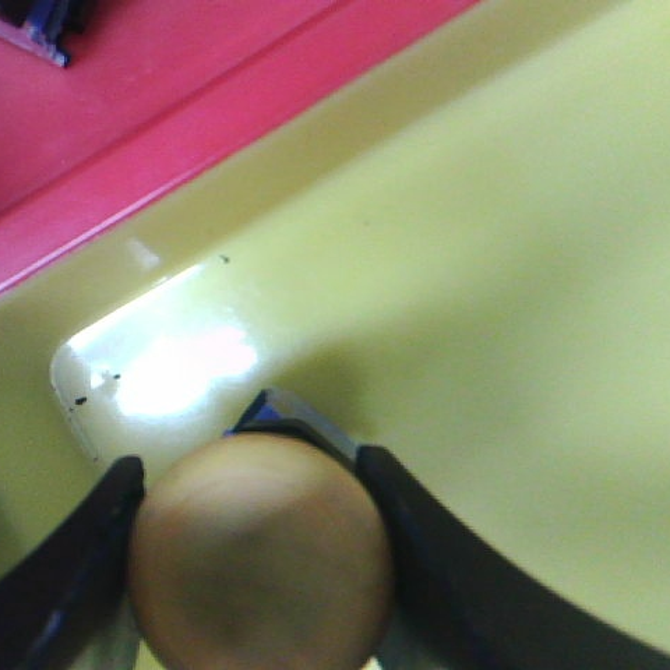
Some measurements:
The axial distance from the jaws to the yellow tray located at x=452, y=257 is 6.8 cm.
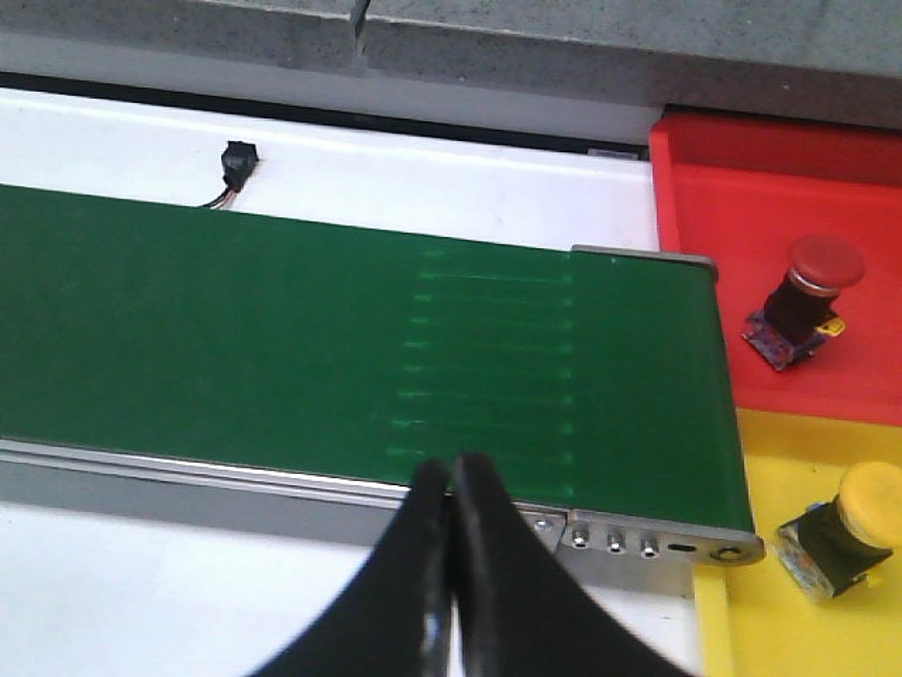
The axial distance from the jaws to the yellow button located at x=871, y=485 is 15.3 cm.
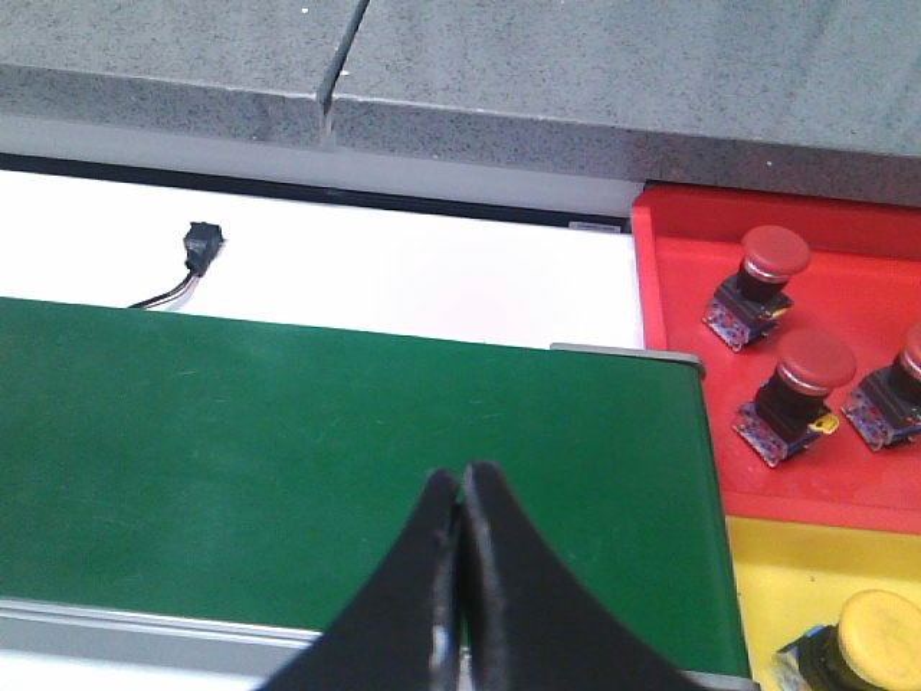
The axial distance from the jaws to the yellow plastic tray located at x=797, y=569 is 20.0 cm.
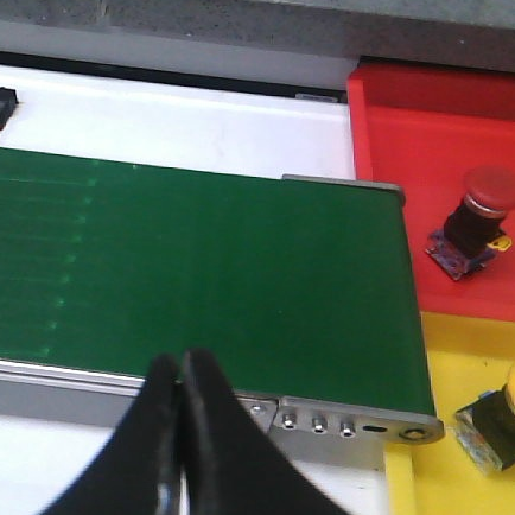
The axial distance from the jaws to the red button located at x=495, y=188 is 25.8 cm.
